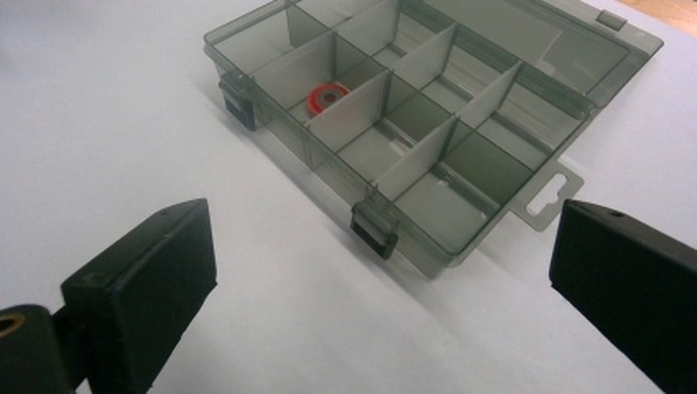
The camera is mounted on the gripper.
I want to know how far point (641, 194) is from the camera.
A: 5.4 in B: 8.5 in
B

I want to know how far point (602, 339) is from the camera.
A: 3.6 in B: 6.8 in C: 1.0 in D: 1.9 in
B

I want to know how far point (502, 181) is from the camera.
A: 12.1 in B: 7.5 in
B

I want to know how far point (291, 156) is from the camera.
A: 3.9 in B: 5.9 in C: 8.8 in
C

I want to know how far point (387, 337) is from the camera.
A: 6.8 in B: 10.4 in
A

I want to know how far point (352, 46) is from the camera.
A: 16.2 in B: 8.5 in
B

